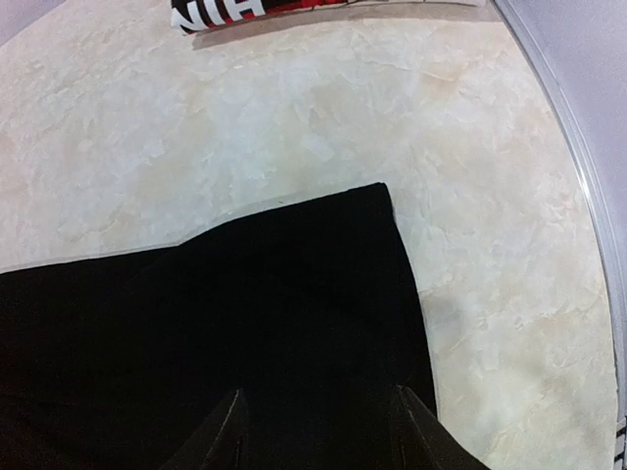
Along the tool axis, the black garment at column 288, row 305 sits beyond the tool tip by 101 millimetres.
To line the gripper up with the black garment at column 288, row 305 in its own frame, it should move 17 millimetres to the left and 37 millimetres down.
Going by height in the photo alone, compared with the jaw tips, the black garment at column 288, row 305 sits higher.
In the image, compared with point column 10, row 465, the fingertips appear higher.
